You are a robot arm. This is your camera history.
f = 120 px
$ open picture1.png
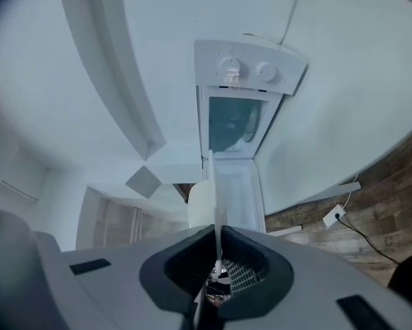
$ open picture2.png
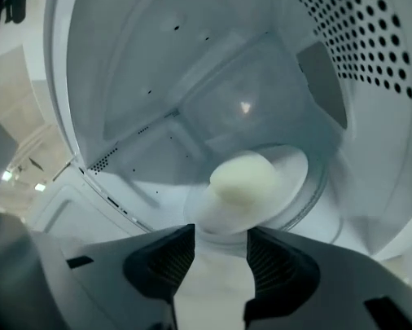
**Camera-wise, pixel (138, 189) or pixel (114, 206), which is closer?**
That's pixel (114, 206).

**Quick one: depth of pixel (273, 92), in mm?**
It's about 192 millimeters away.

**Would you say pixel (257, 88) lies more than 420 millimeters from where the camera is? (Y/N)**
N

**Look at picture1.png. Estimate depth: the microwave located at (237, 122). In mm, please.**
That's 643 millimeters.

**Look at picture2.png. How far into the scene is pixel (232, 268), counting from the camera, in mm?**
Close to 140 millimeters.

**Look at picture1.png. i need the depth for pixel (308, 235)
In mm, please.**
I'd estimate 890 millimeters.

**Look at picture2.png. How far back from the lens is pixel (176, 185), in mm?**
That's 283 millimeters.

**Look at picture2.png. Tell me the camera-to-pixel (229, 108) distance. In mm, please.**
I'd estimate 261 millimeters.

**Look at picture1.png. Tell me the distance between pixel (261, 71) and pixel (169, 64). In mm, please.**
I'd say 483 millimeters.

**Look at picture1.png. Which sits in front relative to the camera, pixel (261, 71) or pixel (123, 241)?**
Pixel (261, 71), by the look of it.

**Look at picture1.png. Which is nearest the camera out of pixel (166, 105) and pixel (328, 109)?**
It's pixel (328, 109).

